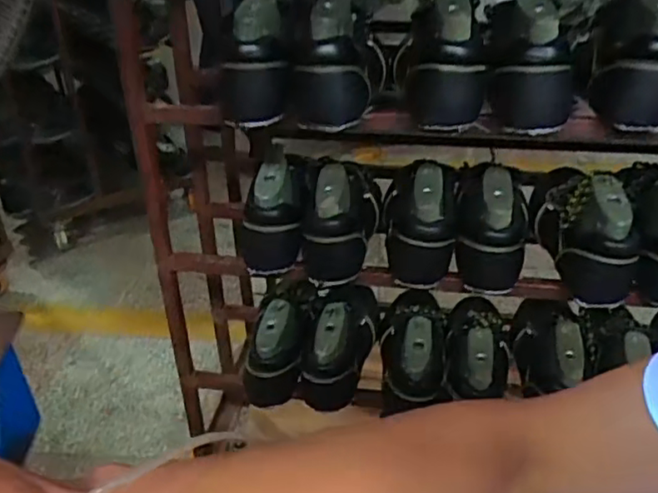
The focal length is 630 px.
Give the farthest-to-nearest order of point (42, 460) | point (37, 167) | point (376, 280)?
point (37, 167) > point (42, 460) > point (376, 280)

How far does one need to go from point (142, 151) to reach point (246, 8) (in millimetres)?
231

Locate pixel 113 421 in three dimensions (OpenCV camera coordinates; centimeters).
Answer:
(-46.9, 38.1, 133.2)

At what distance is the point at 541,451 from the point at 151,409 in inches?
46.30

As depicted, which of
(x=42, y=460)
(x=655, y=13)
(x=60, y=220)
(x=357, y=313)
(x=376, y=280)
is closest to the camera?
(x=655, y=13)

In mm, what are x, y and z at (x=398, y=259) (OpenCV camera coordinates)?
(84, 16, 761)

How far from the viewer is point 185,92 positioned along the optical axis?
1.052m

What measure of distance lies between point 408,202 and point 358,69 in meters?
0.208

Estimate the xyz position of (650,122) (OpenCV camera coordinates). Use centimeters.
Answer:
(30.6, -11.8, 61.4)

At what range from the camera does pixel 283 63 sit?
0.628 metres

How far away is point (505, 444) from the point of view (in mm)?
318

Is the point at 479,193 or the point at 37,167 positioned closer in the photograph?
the point at 479,193

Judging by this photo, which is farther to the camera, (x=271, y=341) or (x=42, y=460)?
(x=42, y=460)

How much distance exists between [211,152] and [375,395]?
1.672 feet

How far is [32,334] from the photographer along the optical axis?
62.49 inches

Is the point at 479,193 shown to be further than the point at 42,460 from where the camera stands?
No

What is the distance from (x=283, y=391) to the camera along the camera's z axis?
0.888 m

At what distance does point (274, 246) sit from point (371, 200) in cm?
17.3

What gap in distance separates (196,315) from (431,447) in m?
1.395

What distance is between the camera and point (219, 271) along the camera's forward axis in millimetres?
836

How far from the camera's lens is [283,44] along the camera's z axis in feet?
2.117

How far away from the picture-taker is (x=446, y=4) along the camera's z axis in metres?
0.590

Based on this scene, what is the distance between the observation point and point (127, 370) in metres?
1.412
